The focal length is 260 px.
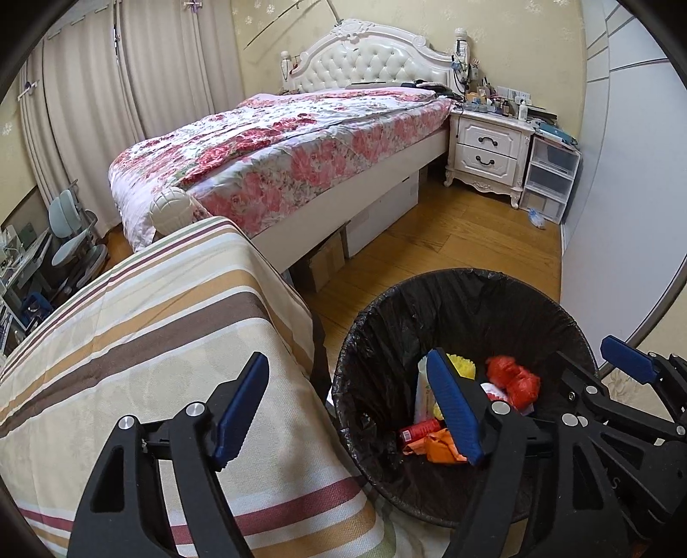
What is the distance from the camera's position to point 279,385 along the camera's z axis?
0.142 m

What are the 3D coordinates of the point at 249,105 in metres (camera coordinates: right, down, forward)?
(-0.830, -1.558, 1.723)

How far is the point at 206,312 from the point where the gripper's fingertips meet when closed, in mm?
121

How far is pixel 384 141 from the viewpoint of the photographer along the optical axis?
91.3 cm

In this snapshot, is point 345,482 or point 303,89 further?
point 303,89

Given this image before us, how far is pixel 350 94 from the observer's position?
127.1 centimetres

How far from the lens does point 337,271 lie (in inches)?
43.79

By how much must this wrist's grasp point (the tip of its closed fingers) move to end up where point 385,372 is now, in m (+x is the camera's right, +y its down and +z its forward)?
(0.037, 0.046, 0.115)

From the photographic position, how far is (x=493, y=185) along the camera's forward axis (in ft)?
4.610

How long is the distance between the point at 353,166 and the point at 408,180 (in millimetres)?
538

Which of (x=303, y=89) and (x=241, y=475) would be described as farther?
(x=303, y=89)

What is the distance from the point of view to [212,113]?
211.0 cm

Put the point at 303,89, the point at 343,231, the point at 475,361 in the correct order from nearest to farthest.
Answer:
the point at 475,361 → the point at 343,231 → the point at 303,89

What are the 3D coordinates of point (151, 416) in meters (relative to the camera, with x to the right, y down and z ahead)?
(-0.128, 0.084, 0.121)

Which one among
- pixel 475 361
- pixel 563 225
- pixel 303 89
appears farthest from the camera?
pixel 303 89

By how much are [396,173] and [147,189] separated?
986 millimetres

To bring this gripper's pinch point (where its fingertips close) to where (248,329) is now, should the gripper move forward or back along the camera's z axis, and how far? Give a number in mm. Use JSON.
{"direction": "forward", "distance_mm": 39}

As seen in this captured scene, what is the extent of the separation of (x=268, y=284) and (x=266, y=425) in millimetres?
174

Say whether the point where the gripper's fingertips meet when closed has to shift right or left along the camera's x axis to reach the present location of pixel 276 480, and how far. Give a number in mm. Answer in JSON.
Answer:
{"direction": "left", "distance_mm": 35}

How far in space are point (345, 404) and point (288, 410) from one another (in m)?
0.074

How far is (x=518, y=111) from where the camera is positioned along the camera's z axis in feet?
3.745

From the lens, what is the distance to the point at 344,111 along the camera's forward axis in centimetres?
79.8

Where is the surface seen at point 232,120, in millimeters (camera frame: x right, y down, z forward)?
(-618, -911, 1116)

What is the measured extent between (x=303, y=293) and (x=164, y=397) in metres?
0.904

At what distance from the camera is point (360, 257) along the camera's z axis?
1169 mm

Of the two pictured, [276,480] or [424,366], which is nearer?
[276,480]

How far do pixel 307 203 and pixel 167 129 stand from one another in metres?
2.401
